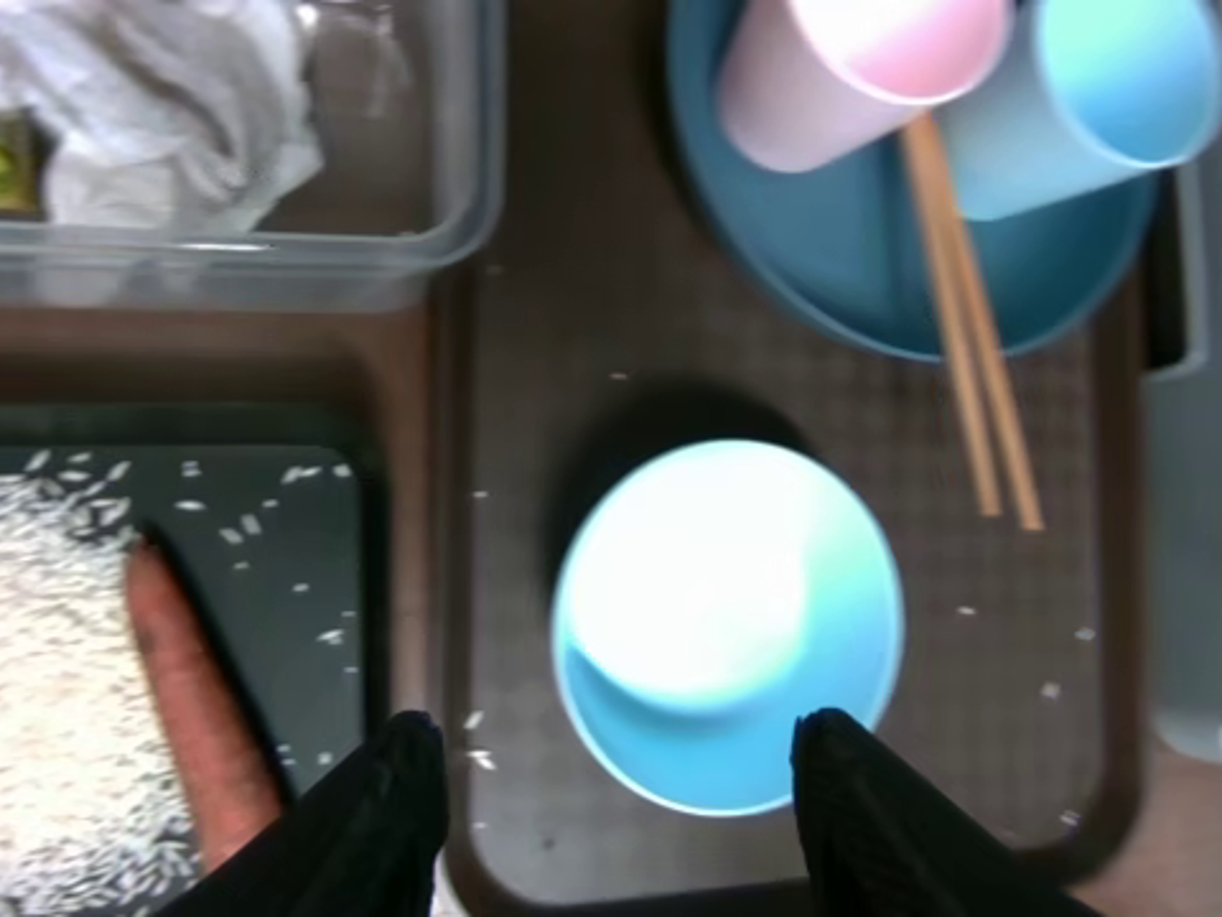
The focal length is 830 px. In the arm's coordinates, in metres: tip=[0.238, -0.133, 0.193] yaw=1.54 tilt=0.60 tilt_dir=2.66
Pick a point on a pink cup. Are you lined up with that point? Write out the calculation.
Pink cup: at (841, 64)
Going straight down, the gripper lands at: (444, 598)
Error right in the picture: about 0.101 m
Error up in the picture: about 0.161 m
Picture right, in the arm's axes = (cos(yaw), sin(yaw)) = (cos(1.54), sin(1.54)) = (0.031, 1.000)
Picture up, in the arm's axes = (-sin(yaw), cos(yaw)) = (-1.000, 0.031)
Move = error right * picture right + error up * picture up = 0.101 * (0.031, 1.000) + 0.161 * (-1.000, 0.031) = (-0.158, 0.106) m
Target = tip + move = (0.238, -0.133) + (-0.158, 0.106) = (0.080, -0.027) m
Length of the move = sqrt((-0.158)^2 + 0.106^2) = 0.190 m
Lined up (within 0.02 m)? 0.190 >= 0.02, so no
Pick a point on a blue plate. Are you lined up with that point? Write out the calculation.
Blue plate: at (818, 227)
Going straight down, the gripper lands at: (444, 598)
Error right in the picture: about 0.143 m
Error up in the picture: about 0.145 m
Picture right, in the arm's axes = (cos(yaw), sin(yaw)) = (cos(1.54), sin(1.54)) = (0.031, 1.000)
Picture up, in the arm's axes = (-sin(yaw), cos(yaw)) = (-1.000, 0.031)
Move = error right * picture right + error up * picture up = 0.143 * (0.031, 1.000) + 0.145 * (-1.000, 0.031) = (-0.141, 0.147) m
Target = tip + move = (0.238, -0.133) + (-0.141, 0.147) = (0.097, 0.014) m
Length of the move = sqrt((-0.141)^2 + 0.147^2) = 0.204 m
Lined up (within 0.02 m)? 0.204 >= 0.02, so no
